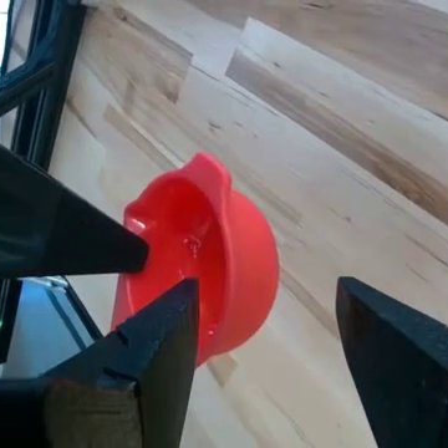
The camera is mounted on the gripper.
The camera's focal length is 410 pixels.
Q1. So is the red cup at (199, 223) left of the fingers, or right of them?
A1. left

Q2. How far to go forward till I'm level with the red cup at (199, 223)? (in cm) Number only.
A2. 3.9

